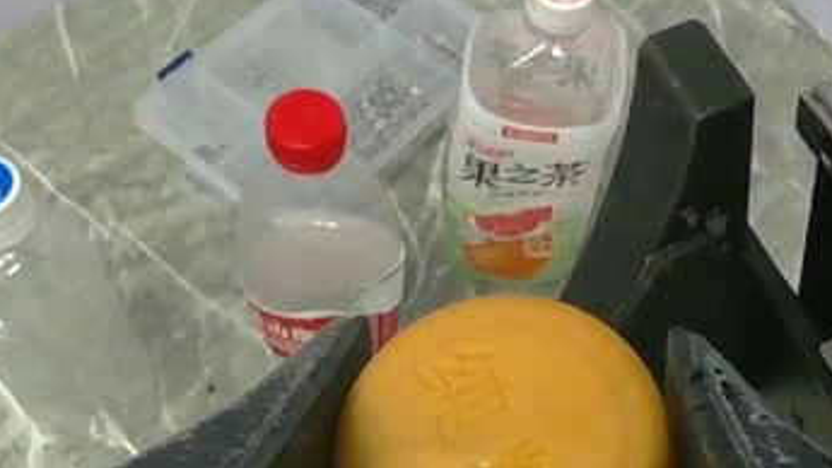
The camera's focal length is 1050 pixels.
If objects were handed over in order from the top of the image to the bottom, which of the red cap located at (x=305, y=114) or the white-labelled bottle located at (x=319, y=223) would be handed over first?
Answer:
The red cap
Zoomed in at the top of this image and scrolling down, which of the red cap located at (x=305, y=114) or the white-labelled bottle located at (x=319, y=223) comes into view first?
Answer:
The red cap
